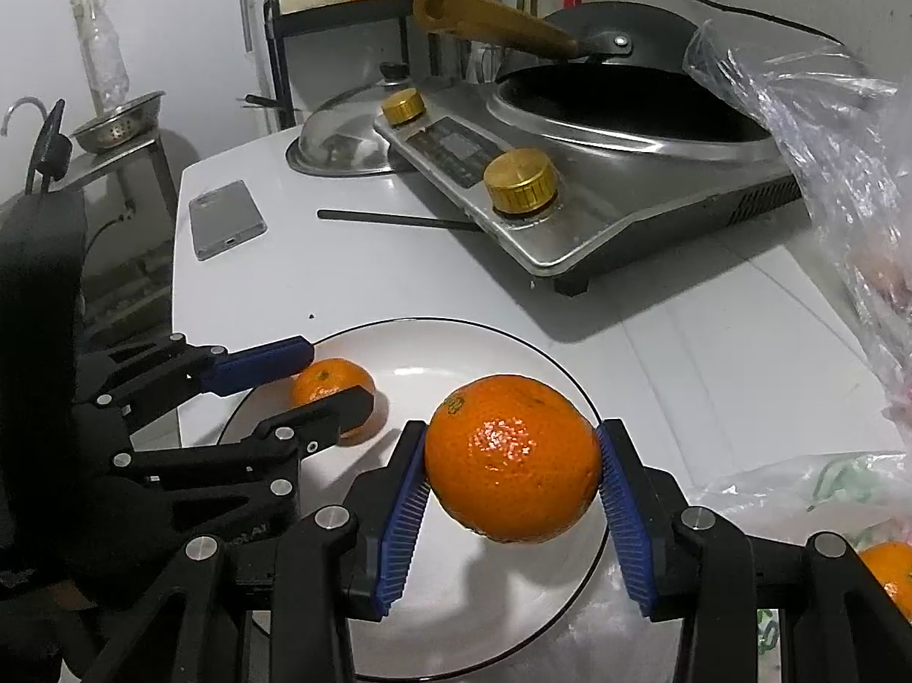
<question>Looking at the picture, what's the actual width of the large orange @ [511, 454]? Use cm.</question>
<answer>about 4.2 cm</answer>
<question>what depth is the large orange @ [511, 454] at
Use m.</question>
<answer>about 0.099 m</answer>
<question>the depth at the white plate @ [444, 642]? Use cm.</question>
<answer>about 12.9 cm</answer>
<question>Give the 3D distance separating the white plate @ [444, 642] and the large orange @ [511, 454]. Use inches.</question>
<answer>about 3.7 in</answer>
